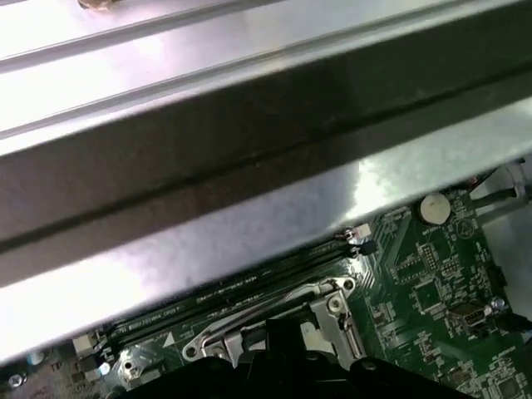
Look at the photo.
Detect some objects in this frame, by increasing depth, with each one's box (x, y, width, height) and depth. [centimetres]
- silver metal bar: [0, 99, 532, 263]; 3.1 cm
- black memory slot: [109, 243, 239, 107]; 18.5 cm
- black memory slot: [110, 239, 236, 91]; 18.6 cm
- green circuit board: [77, 191, 455, 208]; 19.5 cm

